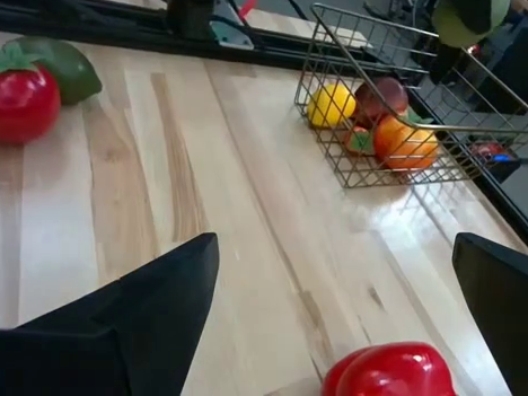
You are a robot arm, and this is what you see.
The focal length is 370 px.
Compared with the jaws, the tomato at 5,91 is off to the left.
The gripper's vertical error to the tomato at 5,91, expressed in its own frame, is 3.0 centimeters up.
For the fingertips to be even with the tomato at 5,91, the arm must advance 17.2 centimeters.
